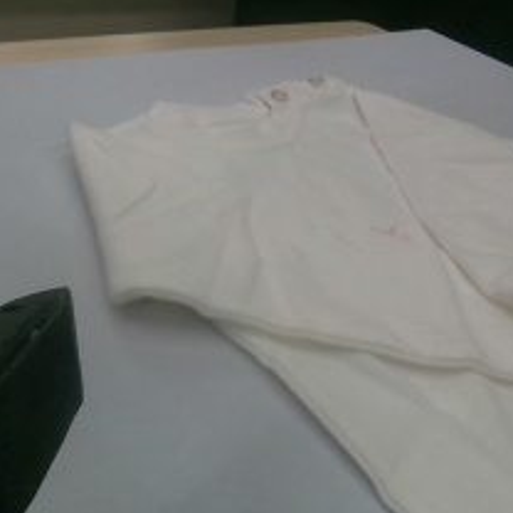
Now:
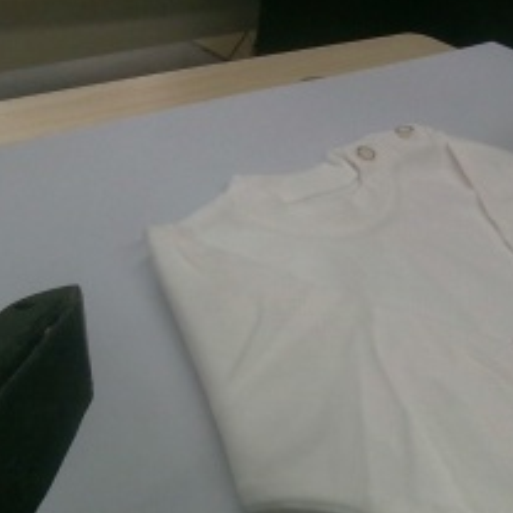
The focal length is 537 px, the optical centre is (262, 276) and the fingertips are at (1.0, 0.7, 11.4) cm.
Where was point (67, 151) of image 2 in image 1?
[18, 76]
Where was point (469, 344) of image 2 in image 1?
[331, 225]
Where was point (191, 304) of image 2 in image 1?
[95, 175]
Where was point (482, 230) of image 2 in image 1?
[367, 156]
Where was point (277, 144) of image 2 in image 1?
[204, 85]
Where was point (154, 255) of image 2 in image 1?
[72, 144]
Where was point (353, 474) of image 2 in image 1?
[201, 282]
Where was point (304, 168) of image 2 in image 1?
[223, 104]
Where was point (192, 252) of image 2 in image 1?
[105, 143]
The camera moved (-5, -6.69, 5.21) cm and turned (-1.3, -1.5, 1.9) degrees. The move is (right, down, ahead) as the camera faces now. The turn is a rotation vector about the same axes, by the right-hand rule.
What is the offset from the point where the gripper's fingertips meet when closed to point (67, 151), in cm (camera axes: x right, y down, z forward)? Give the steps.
Same point in image 1: (18, 76)
Lens distortion: small
Without the rotation = (18, 76) rotated by (1.3, 1.5, -1.9) degrees = (26, 72)
Shift in y = 72 - 151 = -79 px
Pixels from centre = 72 - 276 = -204 px
Depth = (focal length * move down - pixels from centre * move ahead) / shift = (537 * (-6.69) - (-204) * 5.21) / (-79) = (-3592.53 - (-1062.84)) / (-79) = -2529.69 / (-79) = 32.0 cm
Right of the camera = (x - centre x) * depth / focal length = (67 - 262) * 32.0 / 537 = -11.6 cm
Down from the camera = (y - centre y) * depth / focal length = (151 - 276) * 32.0 / 537 = -7.4 cm
From the fingertips = (right, down, depth) - fingertips = (-11.6, -7.4, 32.0) - (1.0, 0.7, 11.4) = (-12.6, -8.1, 20.6) cm
Would the fingertips close on that exact spot? no
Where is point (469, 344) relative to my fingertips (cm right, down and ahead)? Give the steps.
Same point in image 1: (331, 225)
Lens distortion: small
Without the rotation = (331, 225) rotated by (1.3, 1.5, -1.9) degrees = (344, 210)
Shift in y = 210 - 344 = -134 px
Pixels from centre = 210 - 276 = -66 px
Depth = (focal length * move down - pixels from centre * move ahead) / shift = (537 * (-6.69) - (-66) * 5.21) / (-134) = (-3592.53 - (-343.86)) / (-134) = -3248.67 / (-134) = 24.2 cm
Right of the camera = (x - centre x) * depth / focal length = (469 - 262) * 24.2 / 537 = 9.3 cm
Down from the camera = (y - centre y) * depth / focal length = (344 - 276) * 24.2 / 537 = 3.1 cm
From the fingertips = (right, down, depth) - fingertips = (9.3, 3.1, 24.2) - (1.0, 0.7, 11.4) = (8.3, 2.4, 12.8) cm
Would the fingertips close on that exact spot? no
